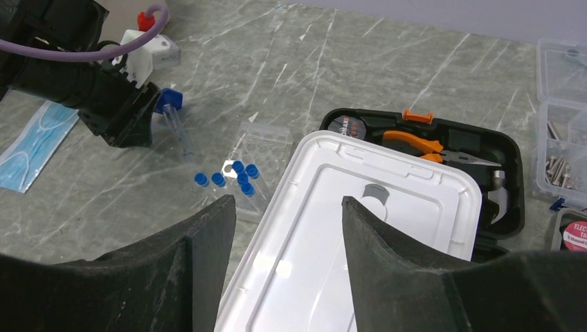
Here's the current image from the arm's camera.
Q: Tell me how far it is between the surface at [539, 121] and the surface at [413, 34].
A: Roughly 248 millimeters
Q: Find the distance between the surface at [145, 315] and the surface at [87, 14].
A: Roughly 355 millimeters
Q: 700 millimeters: is the surface at [87, 14] farther than that from the camera? True or false?
A: False
Q: Say which is nearer to the lens: the surface at [58, 49] or the surface at [413, 34].
A: The surface at [58, 49]
Q: What's the camera depth reading for the surface at [273, 23]?
A: Roughly 585 millimeters
